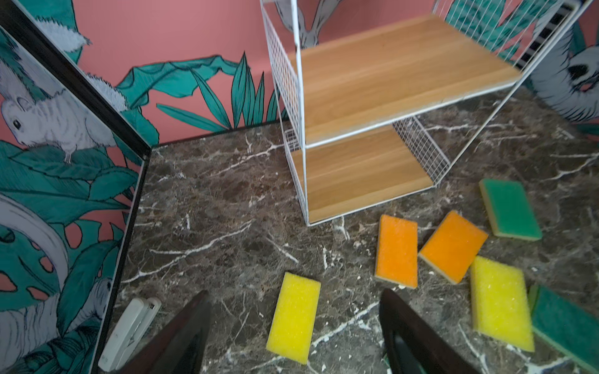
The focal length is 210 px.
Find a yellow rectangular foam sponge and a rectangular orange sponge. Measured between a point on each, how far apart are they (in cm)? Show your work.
Yellow rectangular foam sponge: pixel (290, 337), depth ≈ 34.4 cm
Rectangular orange sponge: pixel (396, 269), depth ≈ 38.4 cm
Offset across the image ≈ 21.2 cm
Depth offset = 38.4 − 34.4 = 4.0 cm
Straight-line distance = √(offset across the image² + depth offset²) = √(21.2² + 4.0²) = 21.6 cm
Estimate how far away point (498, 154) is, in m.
0.507
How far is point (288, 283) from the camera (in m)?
0.385
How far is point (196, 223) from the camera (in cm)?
49.0
